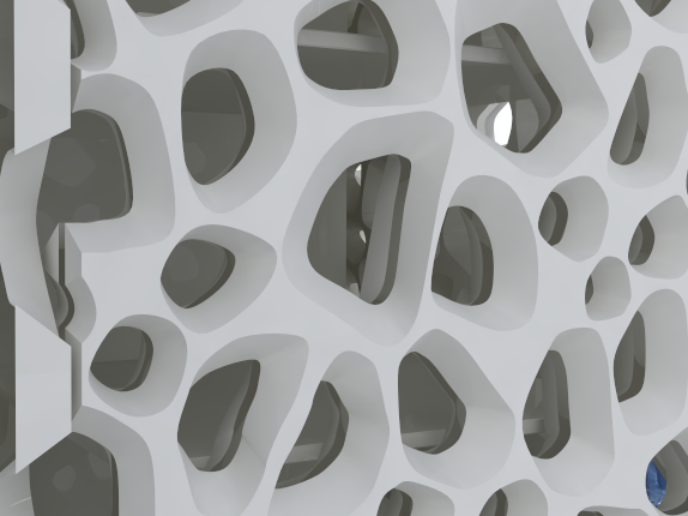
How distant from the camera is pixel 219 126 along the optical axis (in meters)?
2.03

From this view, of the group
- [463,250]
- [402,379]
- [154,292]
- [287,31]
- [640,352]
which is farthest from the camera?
[463,250]

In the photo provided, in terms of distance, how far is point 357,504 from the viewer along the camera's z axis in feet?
3.64

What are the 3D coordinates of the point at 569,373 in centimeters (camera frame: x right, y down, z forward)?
(27, 14, 132)

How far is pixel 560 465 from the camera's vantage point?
1.31 m

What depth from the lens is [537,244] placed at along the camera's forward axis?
1.22 metres

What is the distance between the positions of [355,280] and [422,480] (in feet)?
4.52

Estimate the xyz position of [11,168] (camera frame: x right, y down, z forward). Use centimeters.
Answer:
(-31, -8, 96)

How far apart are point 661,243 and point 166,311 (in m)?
0.70

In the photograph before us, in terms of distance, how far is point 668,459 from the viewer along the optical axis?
1496 mm

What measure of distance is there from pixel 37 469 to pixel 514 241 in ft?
3.44

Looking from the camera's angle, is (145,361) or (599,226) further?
(599,226)

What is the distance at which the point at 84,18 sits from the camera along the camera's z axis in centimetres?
98

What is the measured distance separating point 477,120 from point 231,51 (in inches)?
49.9

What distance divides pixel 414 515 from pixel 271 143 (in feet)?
1.48

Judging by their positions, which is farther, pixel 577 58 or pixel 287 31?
pixel 577 58

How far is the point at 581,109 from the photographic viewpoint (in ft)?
4.23

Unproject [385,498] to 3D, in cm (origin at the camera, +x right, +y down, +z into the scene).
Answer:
(9, 53, 238)

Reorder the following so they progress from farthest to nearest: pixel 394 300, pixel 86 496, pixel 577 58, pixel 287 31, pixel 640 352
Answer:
1. pixel 86 496
2. pixel 640 352
3. pixel 577 58
4. pixel 394 300
5. pixel 287 31

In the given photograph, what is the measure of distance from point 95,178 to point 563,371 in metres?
0.94

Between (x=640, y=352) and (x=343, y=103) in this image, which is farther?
(x=640, y=352)

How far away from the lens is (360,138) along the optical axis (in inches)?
43.9

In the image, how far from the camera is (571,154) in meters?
1.26
